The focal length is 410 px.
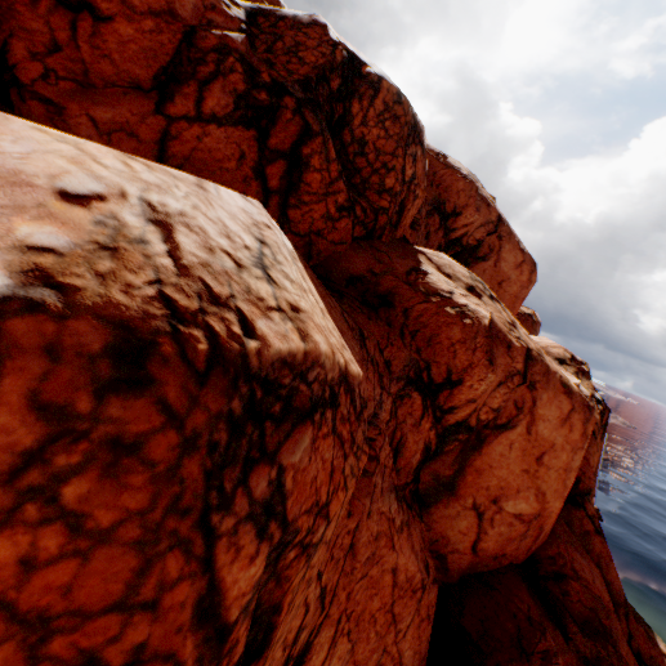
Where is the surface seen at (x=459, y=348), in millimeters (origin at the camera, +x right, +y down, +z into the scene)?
(4361, 483, 14781)

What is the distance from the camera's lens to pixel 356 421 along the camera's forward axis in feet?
26.4

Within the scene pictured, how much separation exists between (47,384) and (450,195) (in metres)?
27.2

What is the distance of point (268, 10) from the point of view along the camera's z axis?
13.4 meters

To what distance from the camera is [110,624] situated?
3614 mm

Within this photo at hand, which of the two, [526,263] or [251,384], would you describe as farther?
[526,263]

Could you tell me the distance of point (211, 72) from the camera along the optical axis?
11142 millimetres

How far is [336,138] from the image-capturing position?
14.7 m

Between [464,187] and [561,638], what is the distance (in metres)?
23.4

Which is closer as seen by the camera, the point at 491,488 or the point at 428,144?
the point at 491,488

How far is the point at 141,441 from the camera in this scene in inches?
141

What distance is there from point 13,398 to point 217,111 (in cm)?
1070

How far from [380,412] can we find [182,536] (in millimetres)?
8890

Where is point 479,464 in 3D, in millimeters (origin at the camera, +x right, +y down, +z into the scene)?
(6258, 5574, 18661)

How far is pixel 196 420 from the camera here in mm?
3902

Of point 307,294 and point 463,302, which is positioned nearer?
point 307,294

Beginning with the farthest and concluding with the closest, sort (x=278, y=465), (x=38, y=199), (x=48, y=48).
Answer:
(x=48, y=48), (x=278, y=465), (x=38, y=199)

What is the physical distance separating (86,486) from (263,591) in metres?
3.04

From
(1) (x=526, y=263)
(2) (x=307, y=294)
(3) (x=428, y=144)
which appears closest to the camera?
(2) (x=307, y=294)

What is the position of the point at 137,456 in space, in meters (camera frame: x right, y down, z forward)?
(-1.71, 1.07, 3.57)

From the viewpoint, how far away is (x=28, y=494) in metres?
3.24

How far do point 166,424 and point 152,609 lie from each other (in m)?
1.66

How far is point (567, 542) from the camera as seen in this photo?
22716 mm
